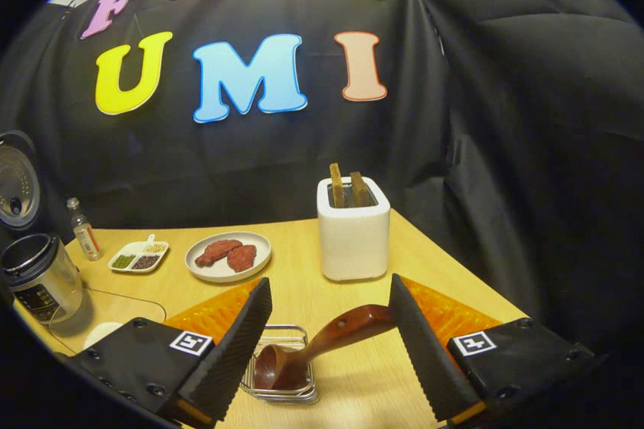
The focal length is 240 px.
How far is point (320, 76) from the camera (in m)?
0.730
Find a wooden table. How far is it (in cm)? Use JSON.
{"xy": [429, 267], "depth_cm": 43.9}
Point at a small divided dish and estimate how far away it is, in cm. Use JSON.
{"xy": [139, 257], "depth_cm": 45.8}
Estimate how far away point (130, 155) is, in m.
0.594
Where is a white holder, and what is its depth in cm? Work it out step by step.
Pixel: (354, 234)
Opposite edges: (319, 229), (388, 228)
Size in pixels = sqrt((388 - 319)^2 + (229 - 228)^2) = 69 px
True size ≈ 11.6 cm
Distance from the camera = focal length * true size / size in pixels = 240 * 11.6 / 69 = 40.3 cm
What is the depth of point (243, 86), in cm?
66.6
